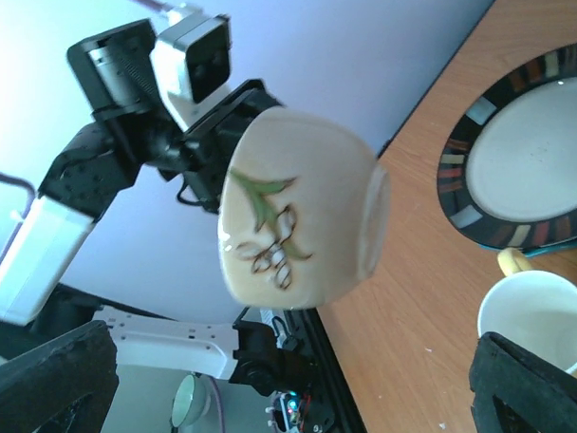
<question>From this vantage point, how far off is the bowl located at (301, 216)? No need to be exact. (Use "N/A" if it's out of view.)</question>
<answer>The z-distance from the camera to the bowl located at (301, 216) is 0.17 metres.</answer>
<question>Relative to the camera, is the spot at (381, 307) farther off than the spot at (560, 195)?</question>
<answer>yep</answer>
